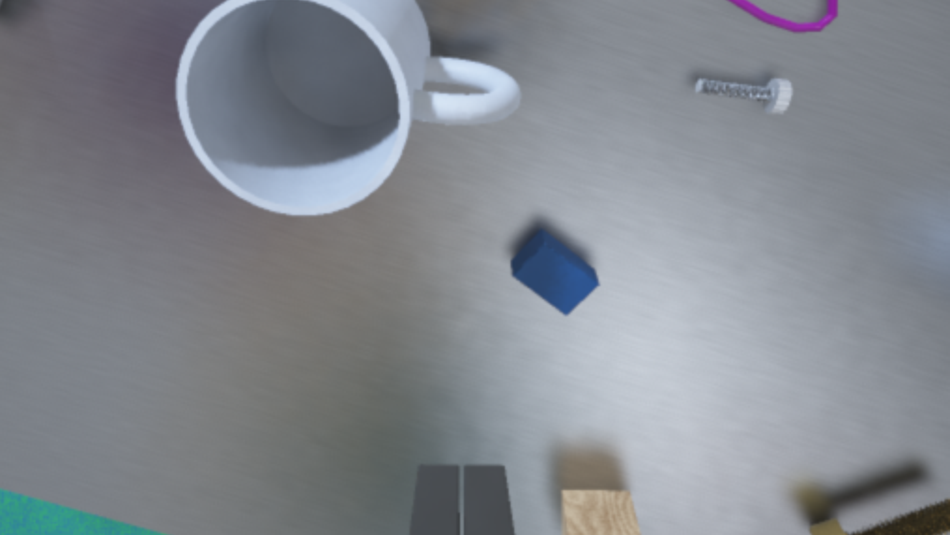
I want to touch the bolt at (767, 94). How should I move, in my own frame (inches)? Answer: 5 inches to the right, 1 inch up, 8 inches forward
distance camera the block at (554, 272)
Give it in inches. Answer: around 13 inches
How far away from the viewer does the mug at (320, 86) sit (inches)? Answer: around 12 inches
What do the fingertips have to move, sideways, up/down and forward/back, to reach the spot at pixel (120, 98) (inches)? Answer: 6 inches to the left, 1 inch up, 8 inches forward
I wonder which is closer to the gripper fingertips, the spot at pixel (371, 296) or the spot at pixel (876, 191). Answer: the spot at pixel (371, 296)
